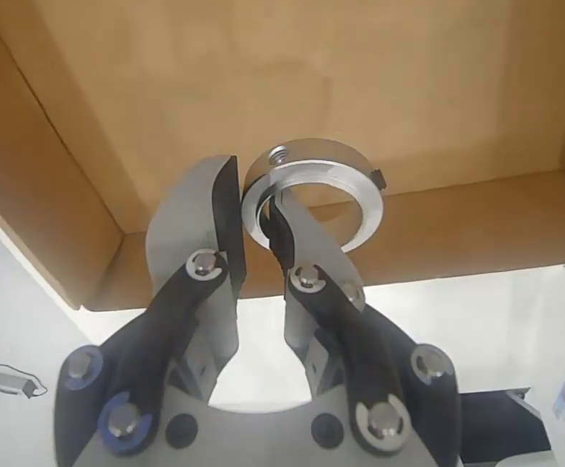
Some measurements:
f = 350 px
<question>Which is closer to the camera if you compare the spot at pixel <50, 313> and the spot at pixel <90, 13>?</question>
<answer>spot at pixel <90, 13></answer>
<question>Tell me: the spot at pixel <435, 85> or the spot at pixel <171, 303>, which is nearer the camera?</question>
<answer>spot at pixel <171, 303></answer>
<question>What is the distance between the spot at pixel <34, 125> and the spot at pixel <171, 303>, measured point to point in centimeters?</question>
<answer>17</answer>
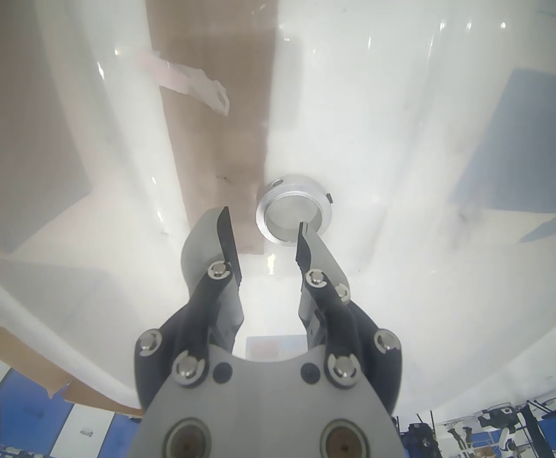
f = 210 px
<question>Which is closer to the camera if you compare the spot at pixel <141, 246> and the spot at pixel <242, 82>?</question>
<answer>spot at pixel <242, 82></answer>
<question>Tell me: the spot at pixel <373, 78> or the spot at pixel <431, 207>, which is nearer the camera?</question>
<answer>spot at pixel <373, 78></answer>
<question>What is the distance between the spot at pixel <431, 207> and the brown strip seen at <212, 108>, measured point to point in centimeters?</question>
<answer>15</answer>
